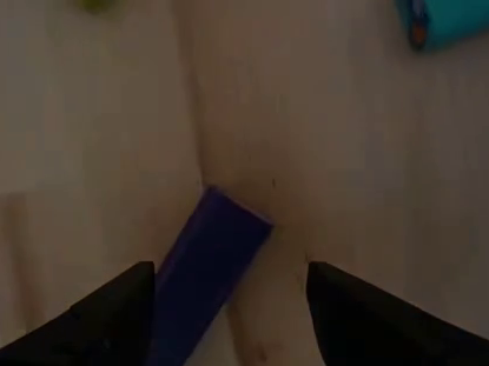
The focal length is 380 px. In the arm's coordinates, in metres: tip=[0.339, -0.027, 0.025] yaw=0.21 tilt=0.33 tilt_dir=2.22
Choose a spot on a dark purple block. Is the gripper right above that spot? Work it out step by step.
Dark purple block: at (202, 283)
Where the gripper would land: (236, 268)
Offset right in the picture ≈ -0.012 m
Offset up in the picture ≈ -0.006 m
Picture right, in the arm's axes = (cos(yaw), sin(yaw)) = (cos(0.21), sin(0.21)) = (0.978, 0.208)
Picture up, in the arm's axes = (-sin(yaw), cos(yaw)) = (-0.208, 0.978)
Move = offset right * picture right + offset up * picture up = -0.012 * (0.978, 0.208) + (-0.006) * (-0.208, 0.978) = (-0.010, -0.008) m
Target = tip + move = (0.339, -0.027) + (-0.010, -0.008) = (0.329, -0.035) m
Length of the move = sqrt((-0.010)^2 + (-0.008)^2) = 0.013 m
Lined up (within 0.02 m)? 0.013 < 0.02, so yes
